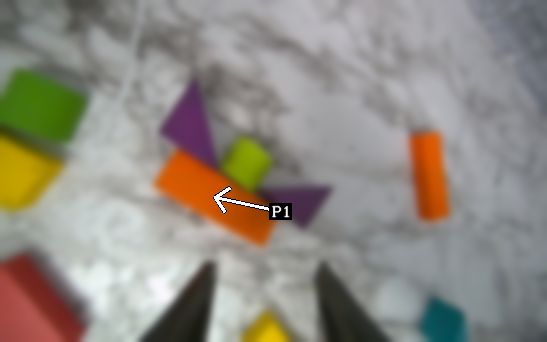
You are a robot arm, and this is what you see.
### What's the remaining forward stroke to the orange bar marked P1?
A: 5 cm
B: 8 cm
A

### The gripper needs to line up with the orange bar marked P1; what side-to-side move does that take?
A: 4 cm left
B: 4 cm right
A

